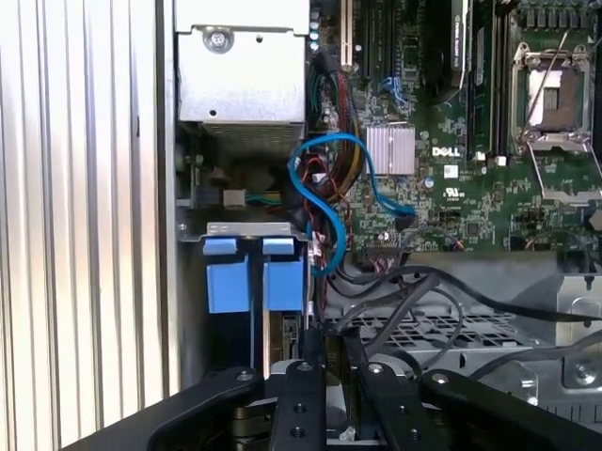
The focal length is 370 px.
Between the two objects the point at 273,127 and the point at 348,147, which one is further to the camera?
the point at 348,147

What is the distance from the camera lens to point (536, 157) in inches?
13.74

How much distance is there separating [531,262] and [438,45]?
0.228 metres

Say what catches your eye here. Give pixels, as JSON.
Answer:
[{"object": "blue wire", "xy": [332, 137]}]

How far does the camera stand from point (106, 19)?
332mm

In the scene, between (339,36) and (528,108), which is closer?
(339,36)

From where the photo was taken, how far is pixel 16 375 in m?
0.337

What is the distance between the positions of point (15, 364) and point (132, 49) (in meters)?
0.307

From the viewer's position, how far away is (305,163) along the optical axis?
294mm

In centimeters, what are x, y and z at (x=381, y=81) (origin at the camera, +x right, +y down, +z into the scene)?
(7.2, -13.3, 33.1)

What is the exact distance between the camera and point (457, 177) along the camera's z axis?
13.54 inches

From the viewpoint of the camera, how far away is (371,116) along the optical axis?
33.3cm

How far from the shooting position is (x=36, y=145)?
33.0 centimetres

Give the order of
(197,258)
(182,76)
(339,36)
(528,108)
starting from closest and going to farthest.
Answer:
(182,76)
(197,258)
(339,36)
(528,108)

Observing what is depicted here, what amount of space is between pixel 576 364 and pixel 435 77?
243 millimetres

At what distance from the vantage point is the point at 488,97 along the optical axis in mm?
314

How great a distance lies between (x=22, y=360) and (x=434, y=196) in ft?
1.336

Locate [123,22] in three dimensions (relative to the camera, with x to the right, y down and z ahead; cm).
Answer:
(-16.0, -18.9, 33.4)
